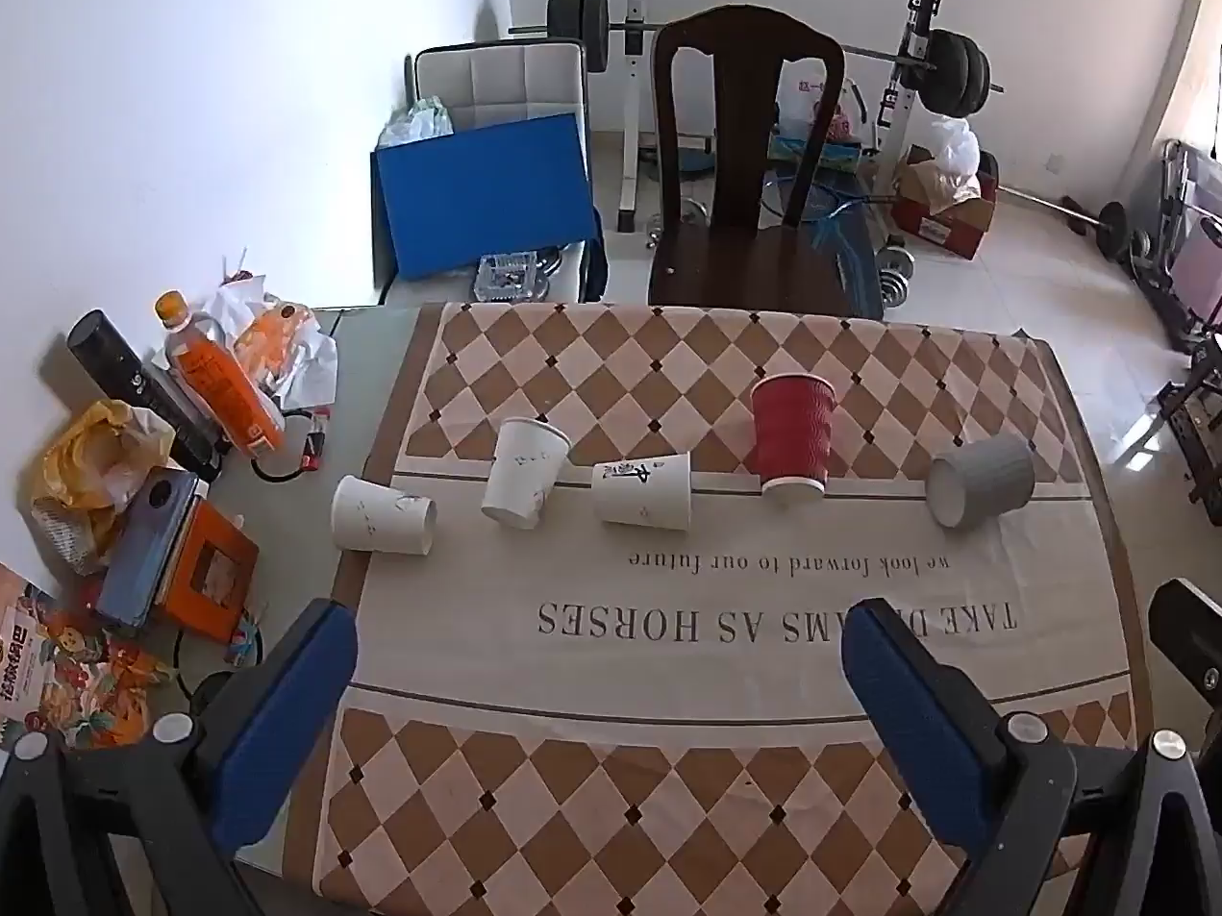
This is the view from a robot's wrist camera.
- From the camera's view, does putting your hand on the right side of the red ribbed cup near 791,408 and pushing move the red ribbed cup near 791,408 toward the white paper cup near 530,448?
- yes
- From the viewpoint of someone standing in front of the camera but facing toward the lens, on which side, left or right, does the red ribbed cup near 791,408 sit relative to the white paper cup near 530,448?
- left
